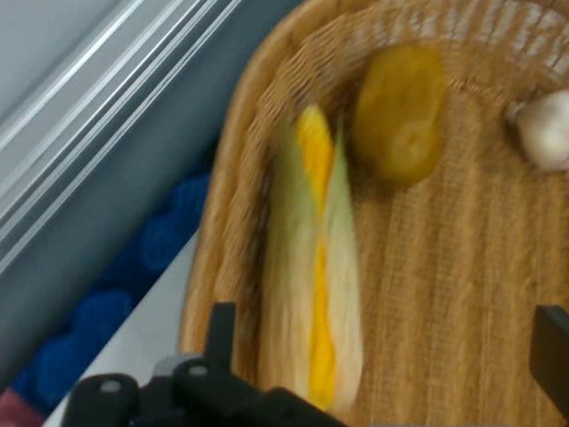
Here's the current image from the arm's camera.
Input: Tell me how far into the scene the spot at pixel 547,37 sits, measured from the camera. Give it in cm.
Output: I'd estimate 43.5 centimeters.
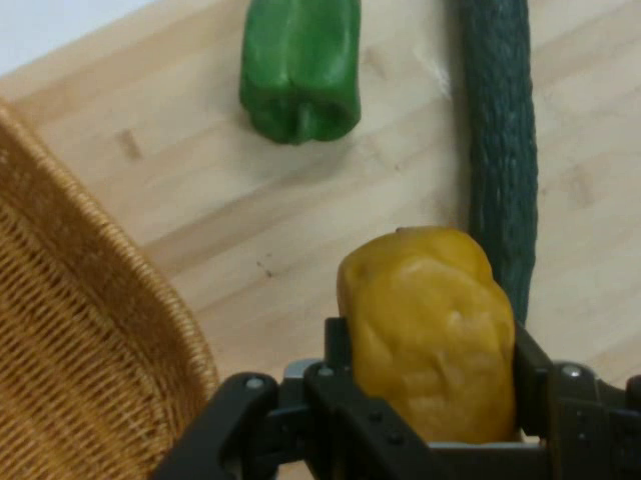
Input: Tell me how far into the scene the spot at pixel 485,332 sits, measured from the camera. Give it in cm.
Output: I'd estimate 15.0 centimeters.
